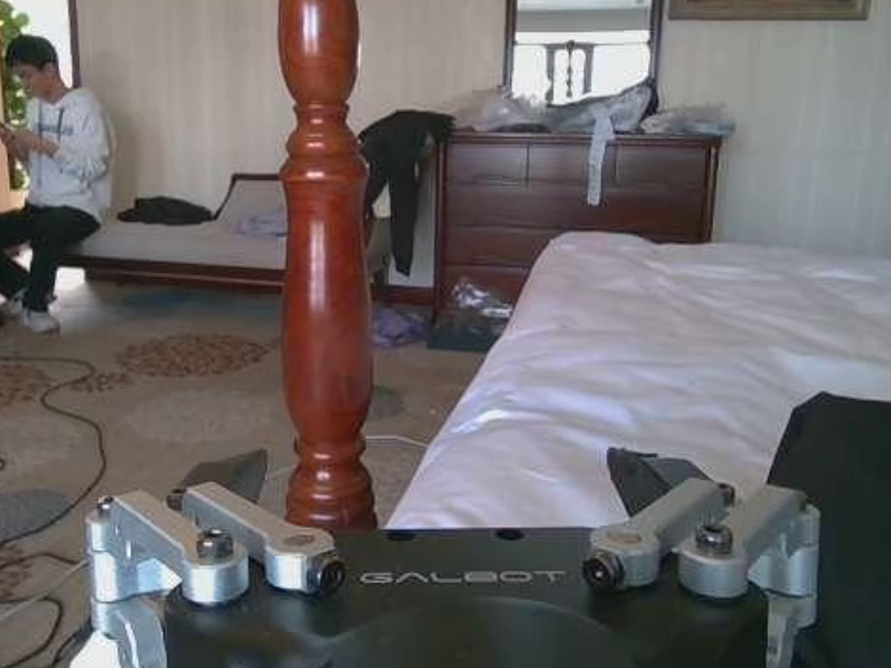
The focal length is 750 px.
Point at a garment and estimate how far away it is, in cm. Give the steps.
Position in the image: (74, 177)
Opposite edges: (70, 90), (70, 205)
Size in the image = 205 − 90 = 115 px
Real size ≈ 51.2 cm
Distance from the camera = focal length × real size ÷ size in the image = 750 × 51.2 ÷ 115 = 333.9 cm
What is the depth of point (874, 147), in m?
3.24
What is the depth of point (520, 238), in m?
3.24
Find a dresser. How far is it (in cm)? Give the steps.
Position in the image: (512, 188)
Opposite edges: (438, 221), (711, 221)
Size in the image = 711 − 438 = 273 px
Real size ≈ 113.5 cm
Distance from the camera = focal length × real size ÷ size in the image = 750 × 113.5 ÷ 273 = 311.8 cm
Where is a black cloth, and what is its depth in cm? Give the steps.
Position in the image: (165, 211)
Opposite edges: (132, 207), (213, 214)
Size in the image = √((213 − 132)² + (214 − 207)²) = 81 px
Real size ≈ 42.6 cm
Distance from the camera = focal length × real size ÷ size in the image = 750 × 42.6 ÷ 81 = 394.4 cm
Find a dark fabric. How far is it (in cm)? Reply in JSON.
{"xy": [48, 230], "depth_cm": 327.8}
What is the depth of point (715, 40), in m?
3.32
